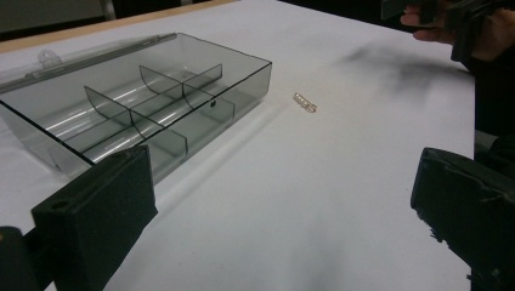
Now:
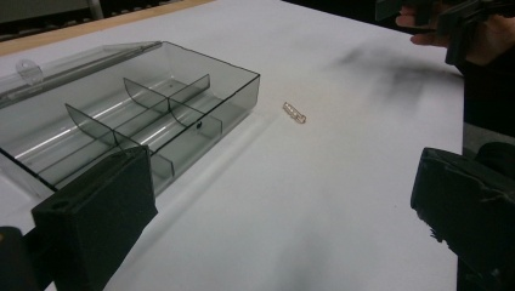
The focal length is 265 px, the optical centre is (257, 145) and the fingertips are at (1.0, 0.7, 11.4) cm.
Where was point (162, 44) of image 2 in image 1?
[176, 35]
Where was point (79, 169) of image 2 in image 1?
[97, 144]
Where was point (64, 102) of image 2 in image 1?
[84, 84]
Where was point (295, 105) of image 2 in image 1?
[305, 96]
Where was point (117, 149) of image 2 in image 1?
[132, 130]
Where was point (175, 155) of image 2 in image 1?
[189, 133]
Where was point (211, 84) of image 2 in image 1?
[224, 74]
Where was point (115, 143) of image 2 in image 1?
[131, 123]
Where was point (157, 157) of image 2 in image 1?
[170, 132]
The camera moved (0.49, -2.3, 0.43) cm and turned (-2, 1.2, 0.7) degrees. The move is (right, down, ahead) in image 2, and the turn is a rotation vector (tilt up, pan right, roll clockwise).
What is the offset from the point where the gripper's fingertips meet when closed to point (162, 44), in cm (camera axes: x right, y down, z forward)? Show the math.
Match in image 1: (176, 35)
Lens distortion: small
Corrected for the turn = (176, 35) rotated by (2, -1.2, -0.7) degrees = (167, 24)
Shift in y = 24 − 44 = -20 px
Pixels from centre = 24 − 145 = -121 px
Depth = (focal length × move down − pixels from centre × move ahead) / shift = (265 × (-2.3) − (-121) × 0.43) / (-20) = (-609.5 − (-52.03)) / (-20) = -557.47 / (-20) = 27.9 cm
Right of the camera ≈ -10.1 cm
Down from the camera ≈ -10.8 cm
Offset = (right, down, depth) − fingertips = (-10.1, -10.8, 27.9) − (1.0, 0.7, 11.4) = (-11.1, -11.5, 16.5) cm
Would closing now pinch that exact spot? no
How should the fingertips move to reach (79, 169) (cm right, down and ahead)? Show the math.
Match in image 1: (97, 144)
Lens distortion: small
Corrected for the turn = (97, 144) rotated by (2, -1.2, -0.7) degrees = (89, 137)
Shift in y = 137 − 169 = -32 px
Pixels from centre = 137 − 145 = -8 px
Depth = (focal length × move down − pixels from centre × move ahead) / shift = (265 × (-2.3) − (-8) × 0.43) / (-32) = (-609.5 − (-3.44)) / (-32) = -606.06 / (-32) = 18.9 cm
Right of the camera = (x − centre x) × depth / focal length = (79 − 257) × 18.9 / 265 = -12.7 cm
Down from the camera = (y − centre y) × depth / focal length = (169 − 145) × 18.9 / 265 = 1.7 cm
Offset = (right, down, depth) − fingertips = (-12.7, 1.7, 18.9) − (1.0, 0.7, 11.4) = (-13.7, 1.0, 7.5) cm
Would closing now pinch that exact spot? no
